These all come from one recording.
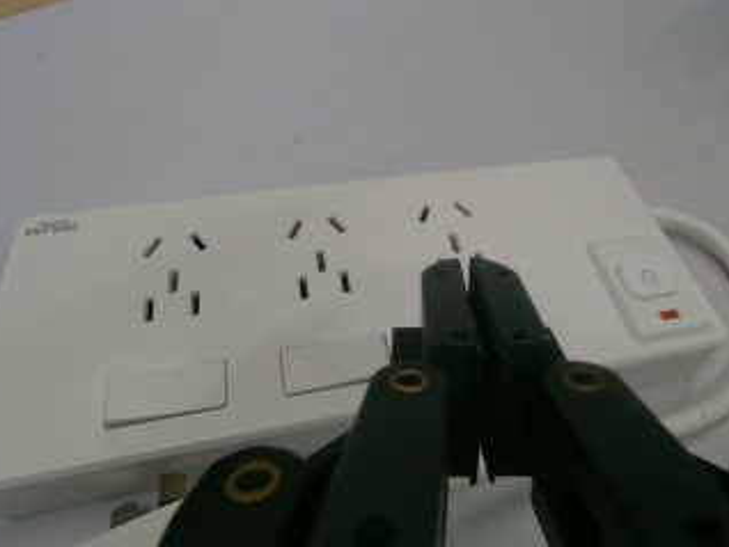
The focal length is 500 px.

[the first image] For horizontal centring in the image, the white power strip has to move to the right.
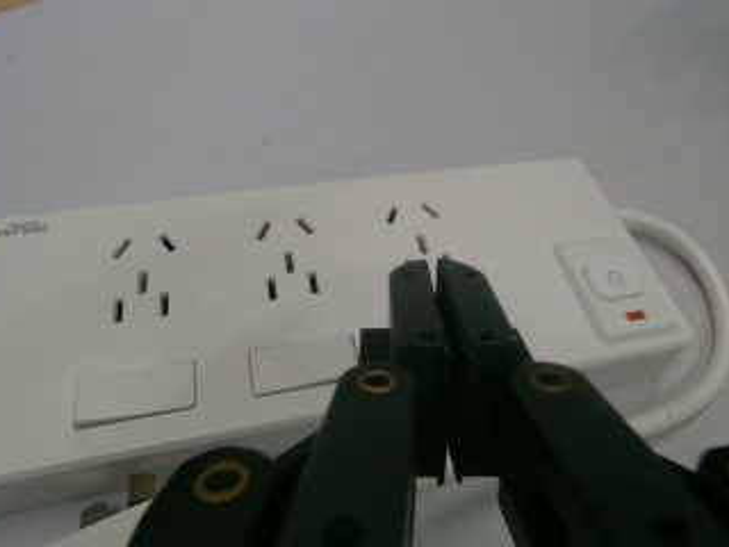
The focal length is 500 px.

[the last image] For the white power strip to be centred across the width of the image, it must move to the right.
